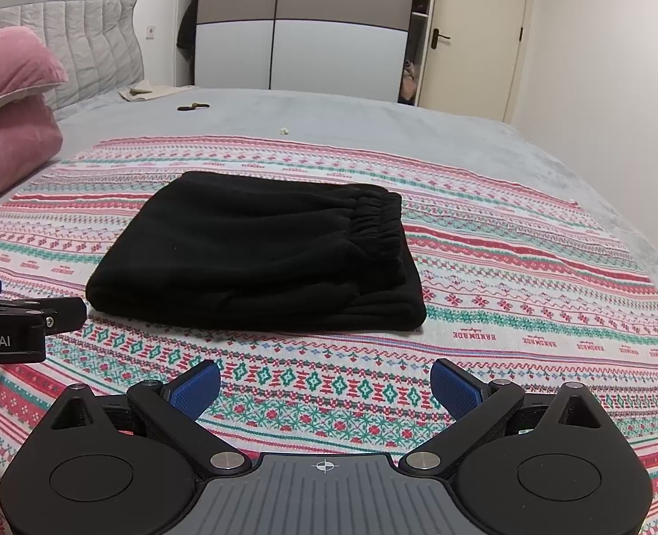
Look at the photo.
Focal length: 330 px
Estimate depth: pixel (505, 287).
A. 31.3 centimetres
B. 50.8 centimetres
A. 31.3 centimetres
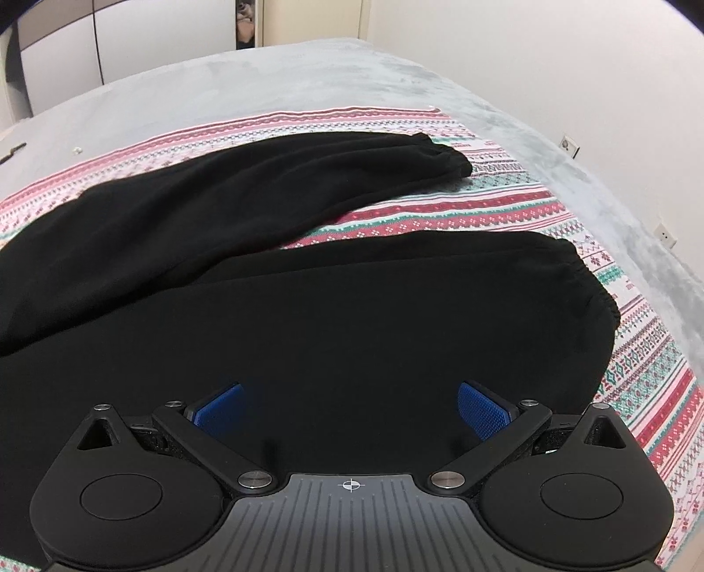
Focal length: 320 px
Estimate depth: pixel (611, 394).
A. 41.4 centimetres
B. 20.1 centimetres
B. 20.1 centimetres
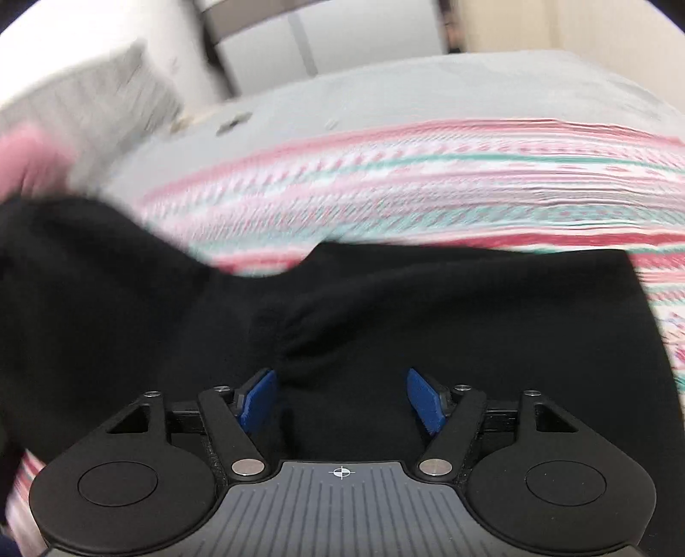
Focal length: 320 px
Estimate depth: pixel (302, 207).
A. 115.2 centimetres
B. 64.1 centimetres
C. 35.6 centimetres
C. 35.6 centimetres
